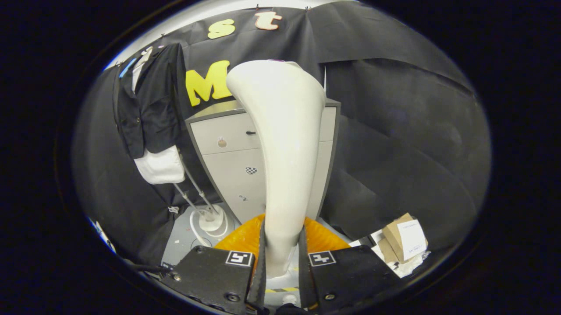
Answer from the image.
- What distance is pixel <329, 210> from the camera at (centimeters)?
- It's about 114.6cm away.
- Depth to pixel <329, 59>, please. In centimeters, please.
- Approximately 58.5cm.
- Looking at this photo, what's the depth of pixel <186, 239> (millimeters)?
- Somewhere near 785mm.
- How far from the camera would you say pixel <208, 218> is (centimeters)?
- 74.4cm.
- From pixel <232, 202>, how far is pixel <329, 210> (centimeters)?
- Roughly 86.9cm in a straight line.
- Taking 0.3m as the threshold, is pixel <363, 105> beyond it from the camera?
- yes
